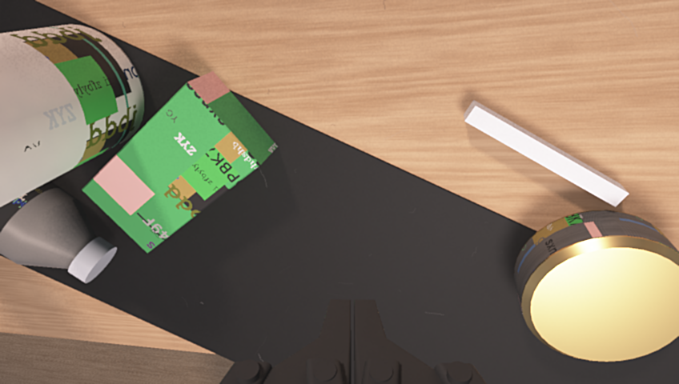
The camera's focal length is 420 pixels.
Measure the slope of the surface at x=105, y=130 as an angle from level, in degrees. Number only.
90
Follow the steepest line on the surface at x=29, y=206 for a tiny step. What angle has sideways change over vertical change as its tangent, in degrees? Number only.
24
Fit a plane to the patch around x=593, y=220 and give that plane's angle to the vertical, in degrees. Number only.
0
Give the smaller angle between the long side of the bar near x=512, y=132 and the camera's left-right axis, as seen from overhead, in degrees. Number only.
27
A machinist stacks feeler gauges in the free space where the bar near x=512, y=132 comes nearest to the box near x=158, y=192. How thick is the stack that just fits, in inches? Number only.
4.3
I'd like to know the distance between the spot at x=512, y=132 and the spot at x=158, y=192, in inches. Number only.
8.0
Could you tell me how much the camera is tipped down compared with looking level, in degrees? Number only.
61
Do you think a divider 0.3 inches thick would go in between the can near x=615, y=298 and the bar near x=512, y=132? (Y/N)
N.
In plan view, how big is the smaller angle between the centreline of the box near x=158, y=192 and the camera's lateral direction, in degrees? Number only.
40
